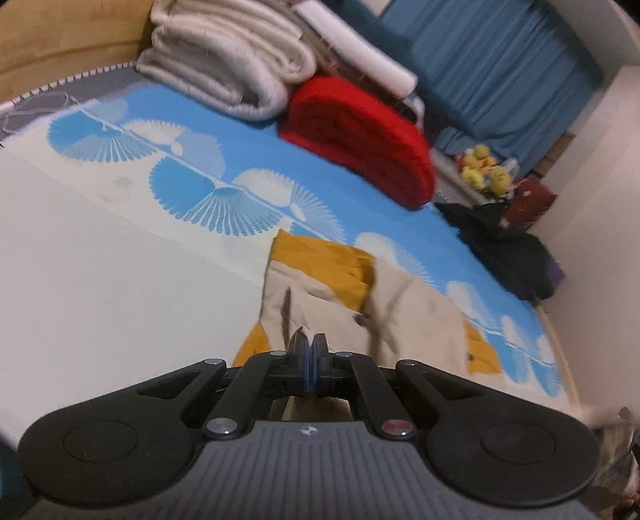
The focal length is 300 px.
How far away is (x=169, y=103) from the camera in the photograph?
681 millimetres

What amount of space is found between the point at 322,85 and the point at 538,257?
1.135m

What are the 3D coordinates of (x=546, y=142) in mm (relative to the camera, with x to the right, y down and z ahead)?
(1840, -986, 1639)

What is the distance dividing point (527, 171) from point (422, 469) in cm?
255.4

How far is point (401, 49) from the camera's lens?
0.816m

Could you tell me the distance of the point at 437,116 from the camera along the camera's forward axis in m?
0.950

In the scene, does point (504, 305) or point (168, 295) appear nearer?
point (168, 295)

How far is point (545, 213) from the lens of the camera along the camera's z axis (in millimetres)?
1367

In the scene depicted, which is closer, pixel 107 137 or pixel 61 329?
pixel 61 329

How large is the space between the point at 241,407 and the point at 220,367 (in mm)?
25

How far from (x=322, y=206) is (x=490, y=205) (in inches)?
41.21

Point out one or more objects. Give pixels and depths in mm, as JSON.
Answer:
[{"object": "bed sheet", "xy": [100, 272], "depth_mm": 304}, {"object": "beige garment", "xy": [404, 316], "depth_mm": 429}, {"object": "red folded blanket", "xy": [360, 132], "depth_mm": 828}]

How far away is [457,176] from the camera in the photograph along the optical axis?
4.599 feet

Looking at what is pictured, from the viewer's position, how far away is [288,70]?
758mm

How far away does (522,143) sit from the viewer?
1737 mm

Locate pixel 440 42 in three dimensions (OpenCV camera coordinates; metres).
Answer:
(0.854, -1.506, 1.420)

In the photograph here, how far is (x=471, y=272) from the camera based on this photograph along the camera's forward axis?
962mm

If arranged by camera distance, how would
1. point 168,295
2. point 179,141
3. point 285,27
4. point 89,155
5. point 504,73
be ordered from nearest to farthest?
point 168,295 < point 89,155 < point 179,141 < point 285,27 < point 504,73
